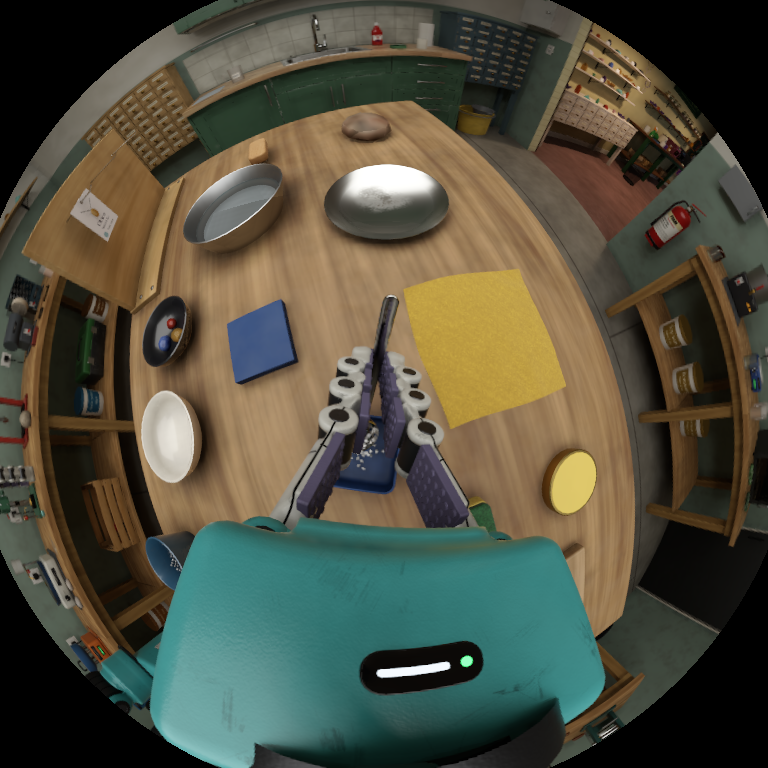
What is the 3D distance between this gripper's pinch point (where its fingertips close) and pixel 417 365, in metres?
0.112

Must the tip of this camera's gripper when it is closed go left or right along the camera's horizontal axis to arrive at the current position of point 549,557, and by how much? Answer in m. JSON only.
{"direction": "right", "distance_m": 0.041}

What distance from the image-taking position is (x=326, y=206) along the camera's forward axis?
27.3 centimetres

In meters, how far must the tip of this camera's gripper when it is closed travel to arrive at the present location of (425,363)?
0.115

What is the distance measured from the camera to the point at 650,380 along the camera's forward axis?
3.624 ft

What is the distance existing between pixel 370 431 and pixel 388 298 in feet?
0.377

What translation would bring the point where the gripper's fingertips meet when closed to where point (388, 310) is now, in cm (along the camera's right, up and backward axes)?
(0.7, 3.8, 0.9)

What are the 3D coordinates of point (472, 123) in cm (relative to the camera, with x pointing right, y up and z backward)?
(81.4, 239.7, -131.7)

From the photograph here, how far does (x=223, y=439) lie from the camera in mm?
247

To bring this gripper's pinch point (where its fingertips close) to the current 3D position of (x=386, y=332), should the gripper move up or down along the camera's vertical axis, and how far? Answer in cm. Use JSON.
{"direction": "up", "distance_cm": 2.7}

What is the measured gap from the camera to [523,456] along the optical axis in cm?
23.8

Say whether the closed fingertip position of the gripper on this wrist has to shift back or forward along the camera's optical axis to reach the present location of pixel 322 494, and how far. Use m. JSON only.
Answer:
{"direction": "back", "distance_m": 0.078}

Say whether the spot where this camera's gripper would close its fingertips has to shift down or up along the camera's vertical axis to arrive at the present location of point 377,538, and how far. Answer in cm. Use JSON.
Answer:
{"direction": "down", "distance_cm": 3.5}

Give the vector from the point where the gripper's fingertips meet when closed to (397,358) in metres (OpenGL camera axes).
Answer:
(0.013, 0.012, -0.001)

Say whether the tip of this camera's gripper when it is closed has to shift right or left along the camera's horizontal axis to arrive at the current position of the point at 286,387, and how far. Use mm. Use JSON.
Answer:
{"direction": "left", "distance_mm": 99}

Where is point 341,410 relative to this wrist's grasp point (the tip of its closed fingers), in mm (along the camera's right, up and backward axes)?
(-11, -14, 56)

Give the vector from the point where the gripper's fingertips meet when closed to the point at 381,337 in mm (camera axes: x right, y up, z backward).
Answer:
(3, 24, -1)

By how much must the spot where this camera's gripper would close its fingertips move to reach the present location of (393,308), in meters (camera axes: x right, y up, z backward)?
(0.010, 0.039, 0.010)
